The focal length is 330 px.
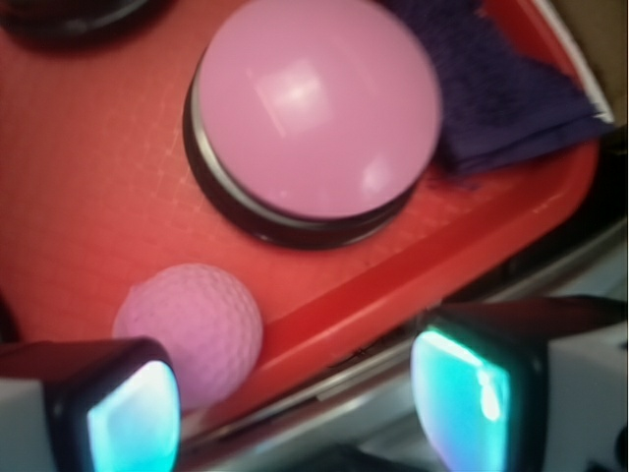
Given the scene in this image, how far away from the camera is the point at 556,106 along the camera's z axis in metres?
0.12

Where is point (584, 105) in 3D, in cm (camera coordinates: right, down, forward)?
(11.5, -5.4, 11.8)

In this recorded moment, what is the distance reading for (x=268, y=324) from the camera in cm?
11.3

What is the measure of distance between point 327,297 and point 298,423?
41 millimetres

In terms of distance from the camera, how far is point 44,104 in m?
0.11

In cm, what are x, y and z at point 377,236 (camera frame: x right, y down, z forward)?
(2.9, -0.2, 12.1)

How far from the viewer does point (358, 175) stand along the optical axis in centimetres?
8.7

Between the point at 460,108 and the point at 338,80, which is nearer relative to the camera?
the point at 338,80

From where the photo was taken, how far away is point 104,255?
0.11m

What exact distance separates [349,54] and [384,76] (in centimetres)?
1.2

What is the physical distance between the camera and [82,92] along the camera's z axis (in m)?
0.11

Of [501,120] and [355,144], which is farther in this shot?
[501,120]

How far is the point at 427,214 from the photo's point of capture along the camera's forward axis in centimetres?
12.4

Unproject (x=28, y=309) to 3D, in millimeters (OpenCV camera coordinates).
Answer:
(-93, 23, 104)

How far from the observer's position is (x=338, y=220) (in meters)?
0.09

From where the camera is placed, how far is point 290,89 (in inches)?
3.35

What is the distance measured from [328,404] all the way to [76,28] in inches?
6.08

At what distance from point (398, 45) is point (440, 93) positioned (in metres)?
0.03

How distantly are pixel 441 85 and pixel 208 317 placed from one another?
0.366 feet
